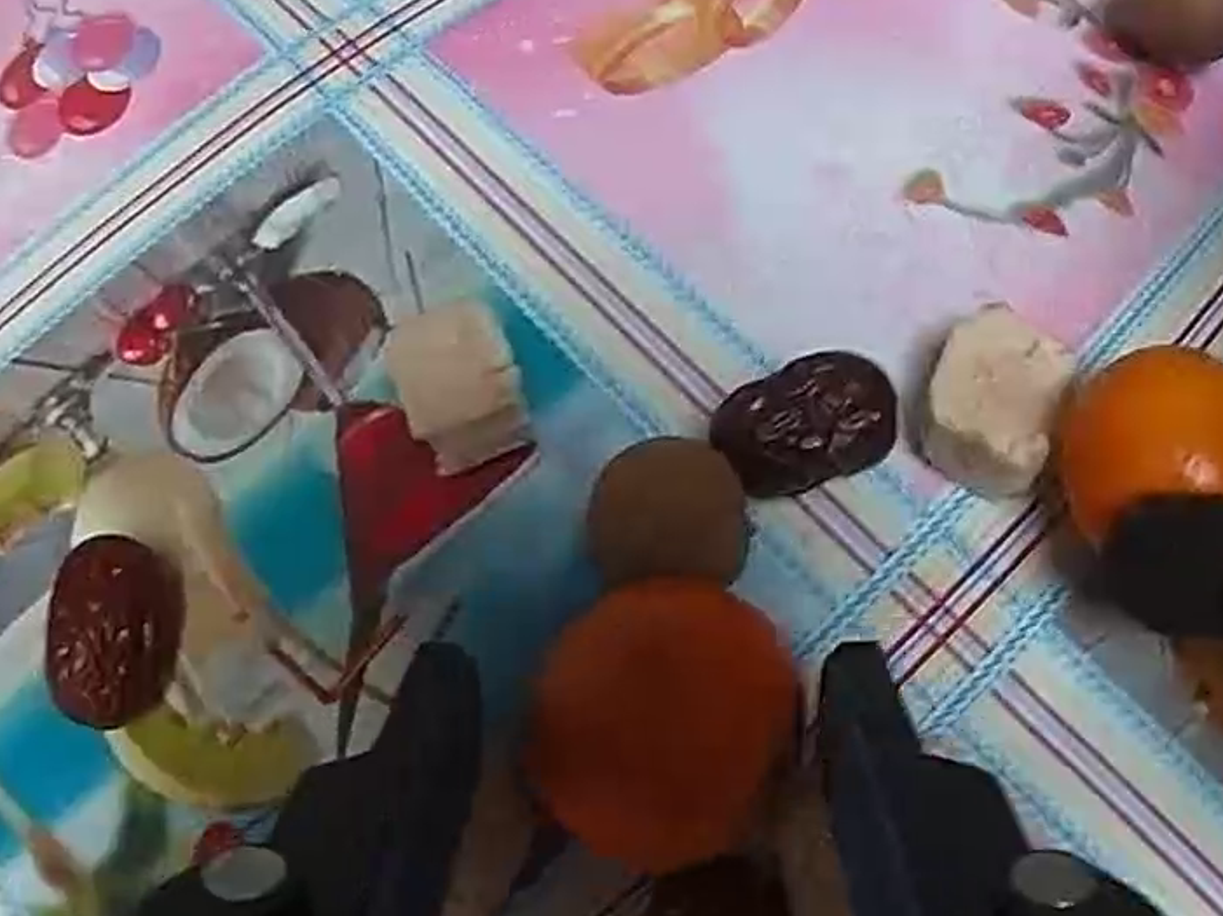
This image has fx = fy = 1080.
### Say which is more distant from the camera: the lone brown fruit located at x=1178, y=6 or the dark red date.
the lone brown fruit

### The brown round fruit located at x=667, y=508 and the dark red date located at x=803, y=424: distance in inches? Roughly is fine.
around 1 in

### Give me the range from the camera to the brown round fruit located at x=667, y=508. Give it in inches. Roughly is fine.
around 5 in

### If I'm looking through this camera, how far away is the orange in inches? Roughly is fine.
around 4 in

